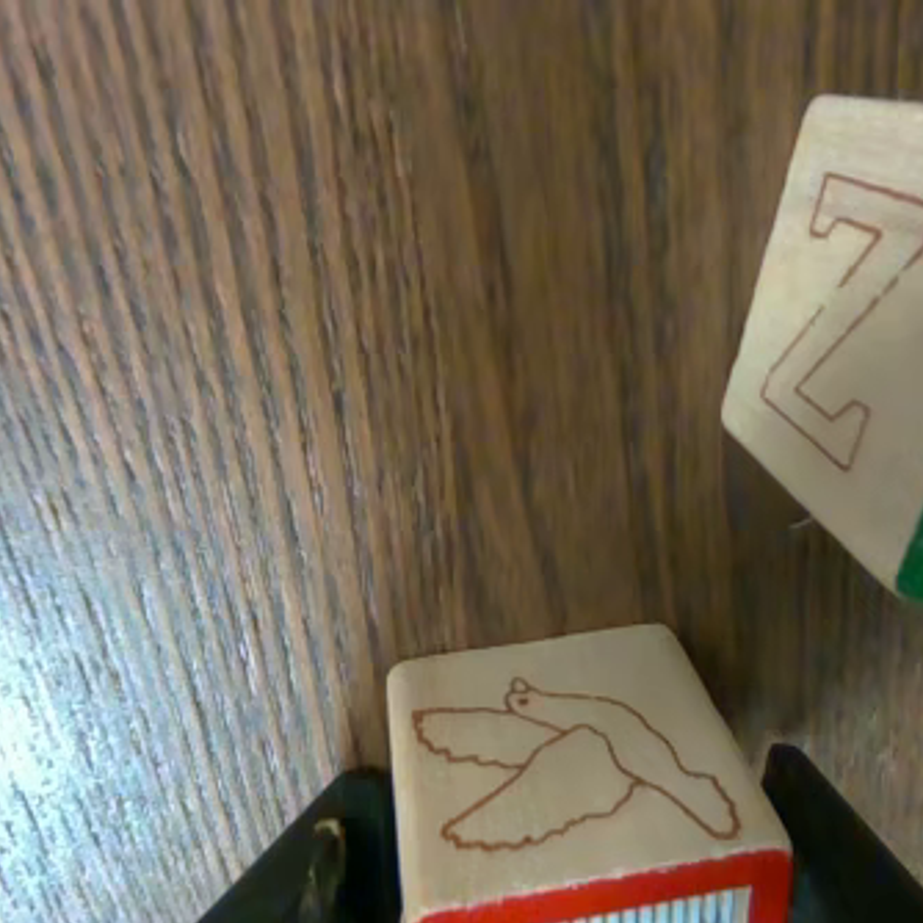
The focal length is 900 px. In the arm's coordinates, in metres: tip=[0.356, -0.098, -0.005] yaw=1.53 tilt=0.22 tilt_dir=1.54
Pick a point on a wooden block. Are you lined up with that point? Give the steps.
Wooden block: pixel (590, 833)
Spot straight below the gripper: (524, 772)
Gap right in the image ~ 0.000 m
Gap up in the image ~ 0.018 m (measured parallel to the ground, though from here the point appears below the landing spot)
Image right, in the arm's axes = (cos(yaw), sin(yaw)) = (cos(1.53), sin(1.53)) = (0.041, 0.999)
Image up, in the arm's axes = (-sin(yaw), cos(yaw)) = (-0.999, 0.041)
Move = gap right * image right + gap up * image up = 0.000 * (0.041, 0.999) + 0.018 * (-0.999, 0.041) = (-0.018, 0.001) m
New position = tip + move = (0.356, -0.098) + (-0.018, 0.001) = (0.338, -0.097) m
Length of the move = sqrt((-0.018)**2 + 0.001**2) = 0.018 m
Lined up (within 0.02 m)? 0.018 < 0.02, so yes
